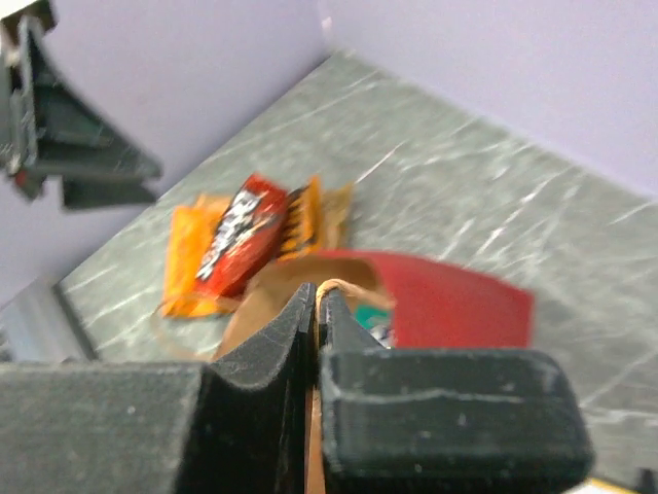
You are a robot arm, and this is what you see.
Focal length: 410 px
Under 20 cm from the camera, the spot at pixel (642, 46)? Answer yes or no.
=> No
Need to know the nearer one: the spot at pixel (178, 281) or the spot at pixel (567, 267).
=> The spot at pixel (567, 267)
What's the depth of the spot at pixel (249, 240) in this frame (centimeters)?
=> 51.4 cm
From this vantage point, how far off is the spot at pixel (60, 61) (centimeters)?
=> 55.6 cm
What distance is the spot at pixel (209, 319) from the camera at (centimeters)?
=> 60.3 cm
what is distance between the spot at pixel (642, 46) and the spot at pixel (60, 61)
Answer in centimeters.
=> 72.4 cm
Could you work out the distance between the spot at pixel (209, 319) and the spot at pixel (567, 267) (centimeters)?
=> 50.4 cm
What's the distance from my viewpoint to the spot at pixel (335, 238) (centimeters)?
=> 57.6 cm
